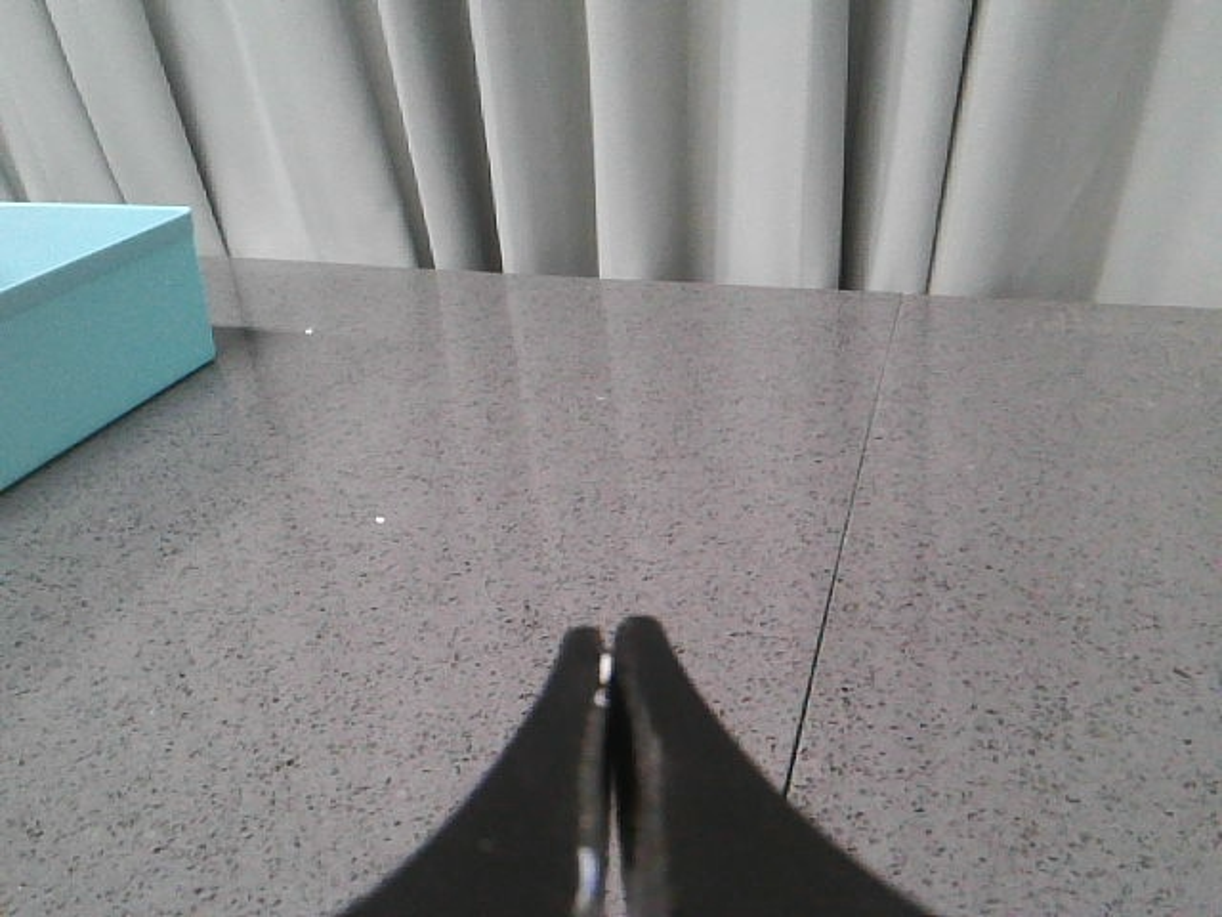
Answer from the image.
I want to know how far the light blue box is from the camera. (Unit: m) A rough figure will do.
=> 0.55 m
